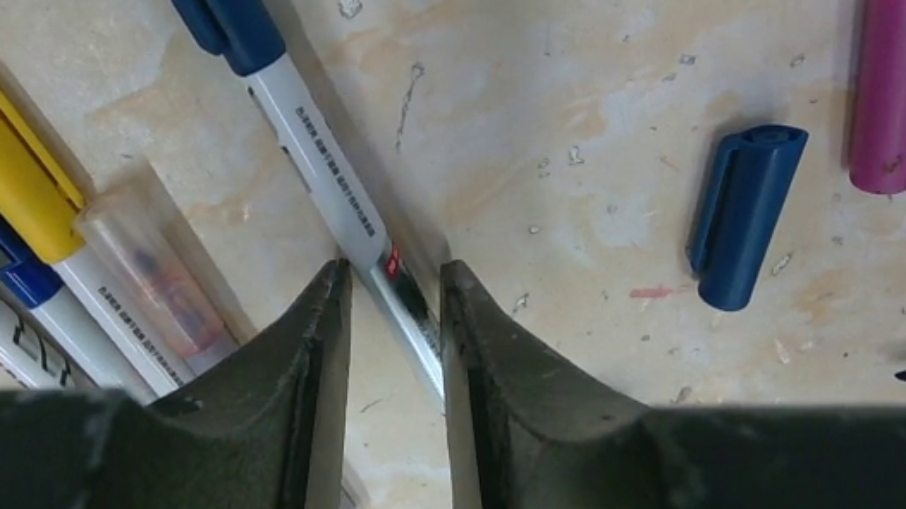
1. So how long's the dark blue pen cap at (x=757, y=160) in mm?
Roughly 41 mm.
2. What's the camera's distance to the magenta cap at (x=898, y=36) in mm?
Roughly 121 mm.
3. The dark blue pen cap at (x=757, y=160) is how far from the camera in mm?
Roughly 131 mm.
